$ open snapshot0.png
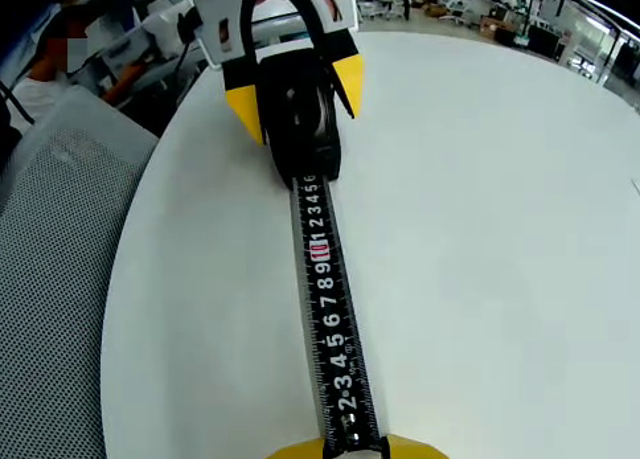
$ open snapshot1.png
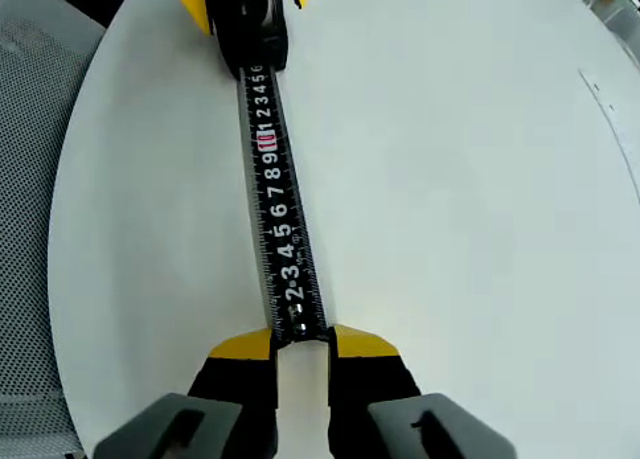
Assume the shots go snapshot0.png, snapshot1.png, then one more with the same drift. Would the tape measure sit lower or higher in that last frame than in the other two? Higher
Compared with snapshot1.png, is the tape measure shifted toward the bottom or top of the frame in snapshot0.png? Bottom
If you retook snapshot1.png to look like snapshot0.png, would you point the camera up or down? Up
